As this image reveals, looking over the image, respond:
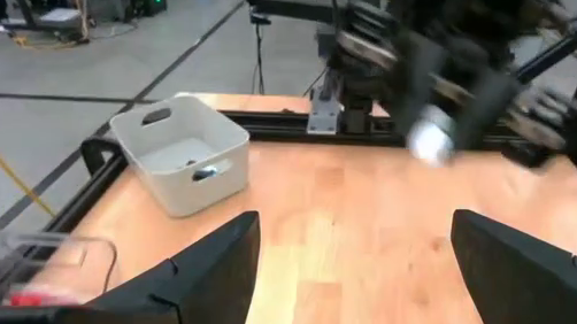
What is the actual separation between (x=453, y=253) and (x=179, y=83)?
2.823 meters

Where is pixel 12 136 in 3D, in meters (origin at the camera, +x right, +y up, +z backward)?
(-1.708, 0.161, -2.445)

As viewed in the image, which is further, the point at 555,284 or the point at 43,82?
the point at 43,82

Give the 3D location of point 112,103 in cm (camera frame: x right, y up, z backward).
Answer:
(-124.6, 41.3, -274.7)

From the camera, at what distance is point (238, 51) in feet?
11.503

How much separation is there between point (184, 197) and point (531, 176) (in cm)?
50.9

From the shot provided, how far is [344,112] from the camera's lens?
0.628 meters

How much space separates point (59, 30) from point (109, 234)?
4.243m

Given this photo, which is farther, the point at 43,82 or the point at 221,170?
the point at 43,82

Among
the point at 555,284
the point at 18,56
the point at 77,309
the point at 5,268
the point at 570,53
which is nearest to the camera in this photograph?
the point at 77,309

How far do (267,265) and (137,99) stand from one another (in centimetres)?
262.8

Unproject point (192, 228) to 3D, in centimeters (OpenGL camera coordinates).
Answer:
(-12.3, -8.5, -49.4)

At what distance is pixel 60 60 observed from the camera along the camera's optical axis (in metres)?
3.486

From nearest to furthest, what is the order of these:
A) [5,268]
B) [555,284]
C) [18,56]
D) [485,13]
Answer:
[555,284], [485,13], [5,268], [18,56]

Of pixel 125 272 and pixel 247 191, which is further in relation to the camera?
pixel 247 191

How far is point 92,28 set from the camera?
4.309 metres

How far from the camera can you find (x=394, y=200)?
51.4 centimetres

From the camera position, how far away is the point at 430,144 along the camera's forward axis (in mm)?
199

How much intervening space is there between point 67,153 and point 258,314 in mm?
2246

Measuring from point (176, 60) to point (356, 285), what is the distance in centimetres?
332.1

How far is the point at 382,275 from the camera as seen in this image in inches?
16.33

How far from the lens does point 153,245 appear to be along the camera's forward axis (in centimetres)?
47.4

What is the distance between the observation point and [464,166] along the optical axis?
22.33 inches
